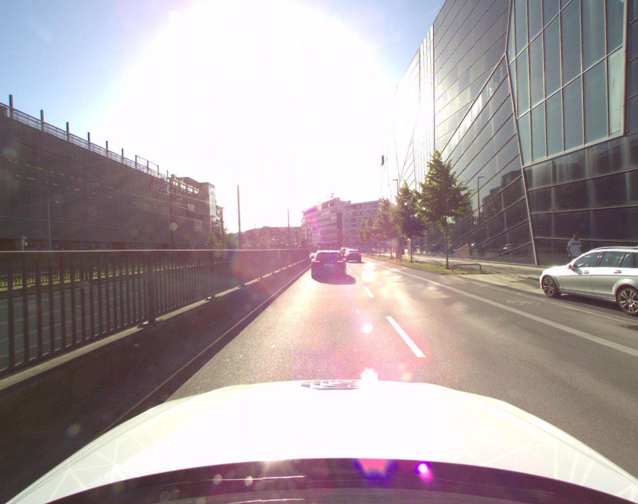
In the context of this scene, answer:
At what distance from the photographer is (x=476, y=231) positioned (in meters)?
27.3

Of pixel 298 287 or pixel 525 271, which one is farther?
pixel 525 271

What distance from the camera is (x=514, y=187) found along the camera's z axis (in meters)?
21.2

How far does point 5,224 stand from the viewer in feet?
165

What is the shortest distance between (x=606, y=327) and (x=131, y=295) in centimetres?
773

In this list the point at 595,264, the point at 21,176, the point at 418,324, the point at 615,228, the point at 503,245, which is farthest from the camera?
the point at 21,176

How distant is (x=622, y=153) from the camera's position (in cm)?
1326

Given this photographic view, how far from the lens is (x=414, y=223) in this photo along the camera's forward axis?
98.8 ft

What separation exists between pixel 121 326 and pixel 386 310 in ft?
17.7

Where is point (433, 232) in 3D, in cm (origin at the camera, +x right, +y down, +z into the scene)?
(1711, -287, 5121)

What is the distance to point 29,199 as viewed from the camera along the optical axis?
174ft

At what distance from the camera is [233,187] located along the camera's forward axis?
41145mm

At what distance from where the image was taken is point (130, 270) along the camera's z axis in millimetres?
4296

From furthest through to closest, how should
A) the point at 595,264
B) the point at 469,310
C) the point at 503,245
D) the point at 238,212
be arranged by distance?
the point at 238,212, the point at 503,245, the point at 595,264, the point at 469,310

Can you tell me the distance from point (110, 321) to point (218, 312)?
3.07m

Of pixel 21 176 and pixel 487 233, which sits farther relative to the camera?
pixel 21 176

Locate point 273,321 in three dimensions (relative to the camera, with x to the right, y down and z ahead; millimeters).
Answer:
(-905, 1358, 6894)

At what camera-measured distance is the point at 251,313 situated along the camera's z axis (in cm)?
751

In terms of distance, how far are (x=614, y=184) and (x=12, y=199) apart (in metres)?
67.9

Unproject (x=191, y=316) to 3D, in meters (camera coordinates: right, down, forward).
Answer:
(-2.08, 1.04, 5.70)

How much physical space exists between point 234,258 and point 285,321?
277 cm

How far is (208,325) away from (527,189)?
66.6ft
